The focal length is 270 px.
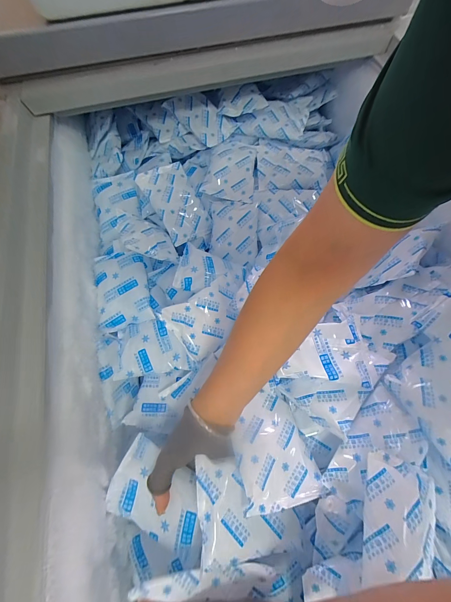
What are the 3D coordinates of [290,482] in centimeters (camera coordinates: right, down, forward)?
(7.7, 21.4, 31.9)

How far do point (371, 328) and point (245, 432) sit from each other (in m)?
0.240

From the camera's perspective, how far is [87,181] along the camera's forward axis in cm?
57.0

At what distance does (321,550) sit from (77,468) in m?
0.298

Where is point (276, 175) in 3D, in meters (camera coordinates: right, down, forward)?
(0.104, -0.255, 0.549)

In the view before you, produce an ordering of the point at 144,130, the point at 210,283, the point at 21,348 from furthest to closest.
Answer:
the point at 144,130, the point at 210,283, the point at 21,348

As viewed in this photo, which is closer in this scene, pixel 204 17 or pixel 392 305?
pixel 392 305

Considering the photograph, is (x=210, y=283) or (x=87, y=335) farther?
(x=210, y=283)

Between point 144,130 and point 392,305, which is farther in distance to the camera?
point 144,130

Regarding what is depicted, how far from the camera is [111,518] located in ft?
1.128

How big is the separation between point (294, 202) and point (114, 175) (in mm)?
387

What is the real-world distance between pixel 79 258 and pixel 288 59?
516 mm

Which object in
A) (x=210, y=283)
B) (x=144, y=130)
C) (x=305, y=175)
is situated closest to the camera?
(x=210, y=283)

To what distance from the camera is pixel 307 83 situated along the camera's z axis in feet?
1.995

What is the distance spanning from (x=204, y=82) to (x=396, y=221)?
48.6cm

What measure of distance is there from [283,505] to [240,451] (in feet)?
0.237

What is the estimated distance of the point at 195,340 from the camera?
39.8 centimetres

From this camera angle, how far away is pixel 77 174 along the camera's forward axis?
0.532 m

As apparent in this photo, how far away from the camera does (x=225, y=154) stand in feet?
1.860

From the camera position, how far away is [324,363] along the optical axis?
1.164 ft

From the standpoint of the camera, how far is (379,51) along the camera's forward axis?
511mm

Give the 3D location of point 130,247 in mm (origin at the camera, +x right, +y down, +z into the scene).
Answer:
(-155, -87, 440)

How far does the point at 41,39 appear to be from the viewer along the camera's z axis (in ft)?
1.375
